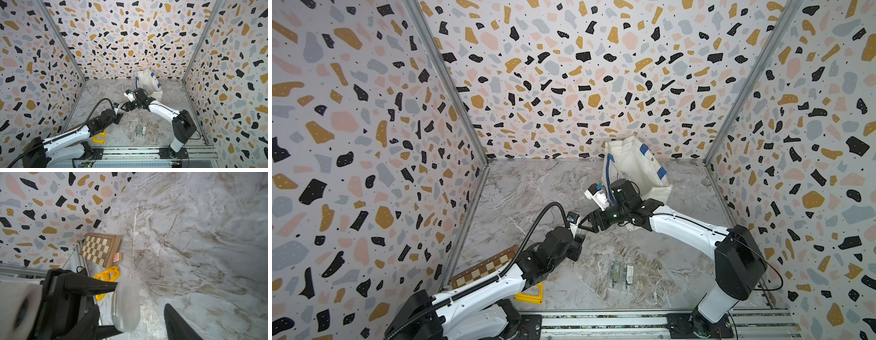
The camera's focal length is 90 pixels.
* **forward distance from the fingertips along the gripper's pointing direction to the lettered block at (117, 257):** 0.241m
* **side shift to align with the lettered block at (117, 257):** Left by 0.057m
